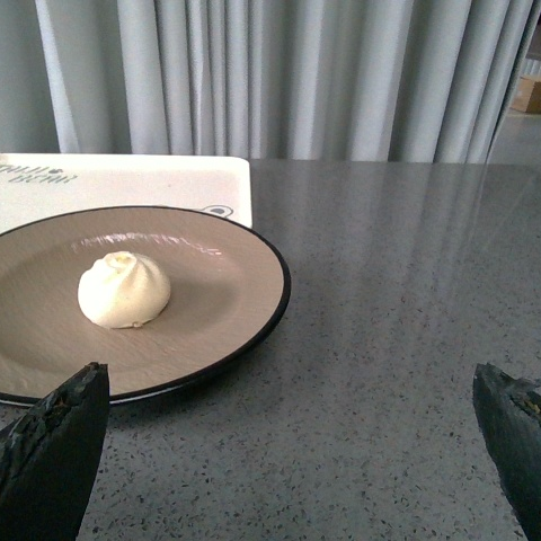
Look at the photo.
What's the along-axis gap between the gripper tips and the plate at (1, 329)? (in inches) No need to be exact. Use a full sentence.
The forward distance from the fingertips along the tool axis to the plate at (1, 329) is 5 inches.

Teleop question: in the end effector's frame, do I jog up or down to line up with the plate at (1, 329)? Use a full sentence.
In the gripper's frame, pointing straight at the plate at (1, 329) requires the gripper to move down.

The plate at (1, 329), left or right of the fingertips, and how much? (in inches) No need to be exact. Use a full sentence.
The sideways correction needed to align the end effector with the plate at (1, 329) is 6 inches to the left.

